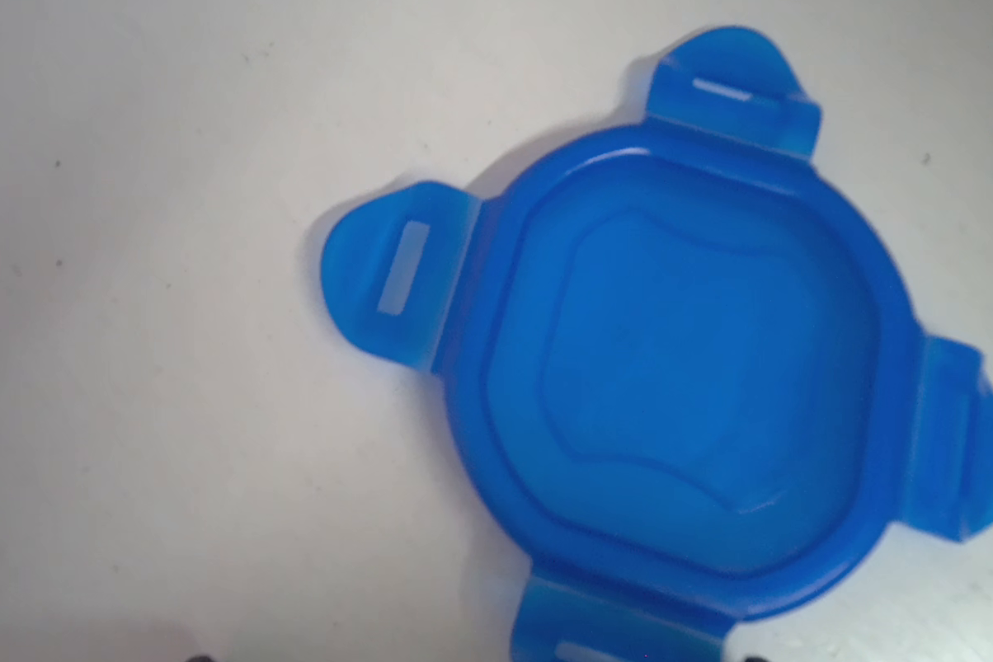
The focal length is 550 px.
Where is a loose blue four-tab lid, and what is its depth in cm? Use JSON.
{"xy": [685, 383], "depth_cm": 10.1}
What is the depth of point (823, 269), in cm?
10.5
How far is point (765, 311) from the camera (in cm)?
10.4
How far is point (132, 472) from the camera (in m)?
0.106
